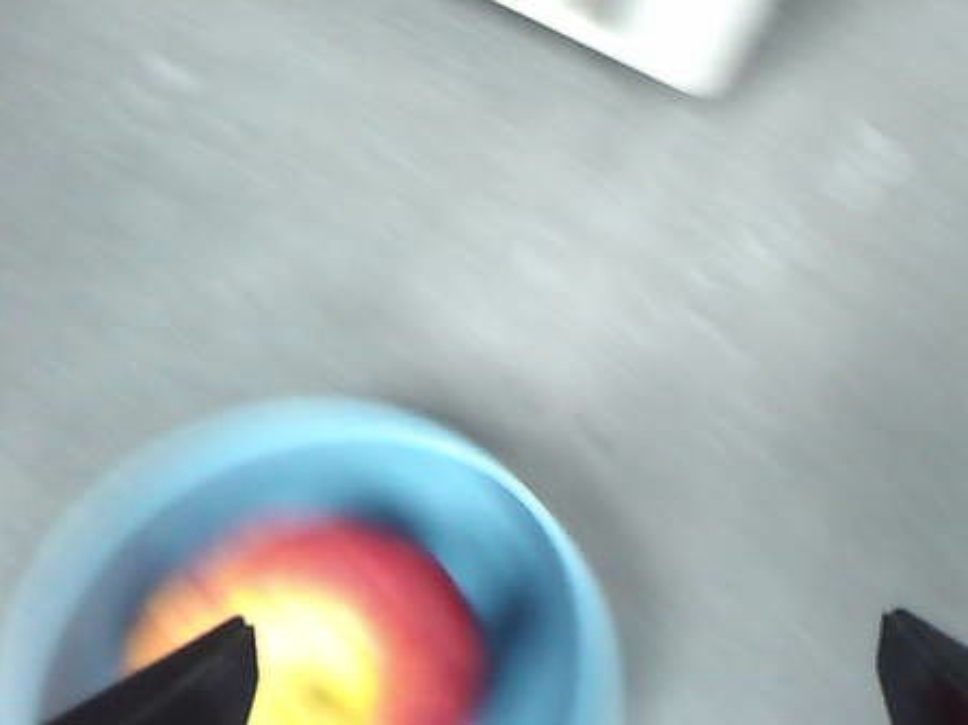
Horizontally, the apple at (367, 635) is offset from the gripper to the left.
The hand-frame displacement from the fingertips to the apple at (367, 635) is 41 mm to the left, 41 mm down and 62 mm forward.
